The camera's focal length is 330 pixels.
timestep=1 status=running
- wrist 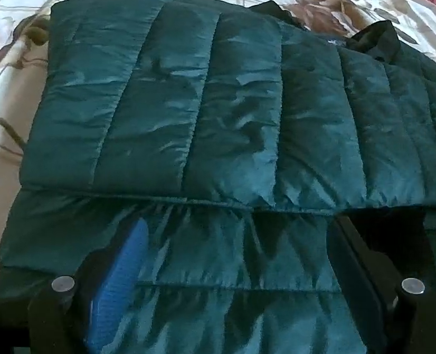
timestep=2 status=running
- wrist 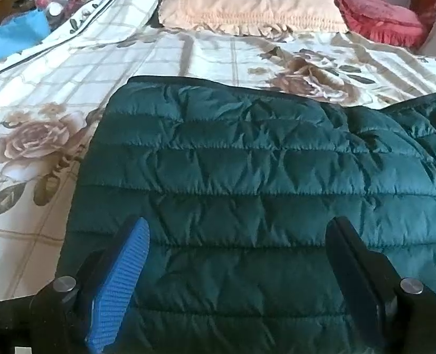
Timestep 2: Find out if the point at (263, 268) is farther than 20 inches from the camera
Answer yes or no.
no
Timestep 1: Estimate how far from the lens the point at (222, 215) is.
The range from the camera to the point at (222, 215) is 6.6 inches.
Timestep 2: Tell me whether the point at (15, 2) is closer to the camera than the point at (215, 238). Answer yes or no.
no
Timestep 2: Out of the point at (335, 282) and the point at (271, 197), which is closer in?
Weighing the point at (335, 282) against the point at (271, 197) for camera distance, the nearer is the point at (335, 282).
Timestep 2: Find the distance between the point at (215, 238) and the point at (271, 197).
A straight line from the point at (215, 238) to the point at (271, 197) would be 1.8 inches long.
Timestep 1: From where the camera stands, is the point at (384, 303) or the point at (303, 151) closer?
The nearer to the camera, of the point at (384, 303) and the point at (303, 151), is the point at (384, 303).
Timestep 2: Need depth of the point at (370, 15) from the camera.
The point at (370, 15) has a depth from the camera of 36.9 inches.
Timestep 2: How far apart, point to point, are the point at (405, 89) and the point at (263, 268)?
The Euclidean distance from the point at (405, 89) to the point at (263, 268) measures 20.9 inches.
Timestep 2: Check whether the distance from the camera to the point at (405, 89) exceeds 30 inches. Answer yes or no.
no
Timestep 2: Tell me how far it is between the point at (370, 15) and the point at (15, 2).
In the real scene, the point at (370, 15) and the point at (15, 2) are separated by 55.0 inches, point to point.
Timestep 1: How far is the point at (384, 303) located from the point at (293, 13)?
The segment joining the point at (384, 303) and the point at (293, 13) has a length of 14.7 inches.
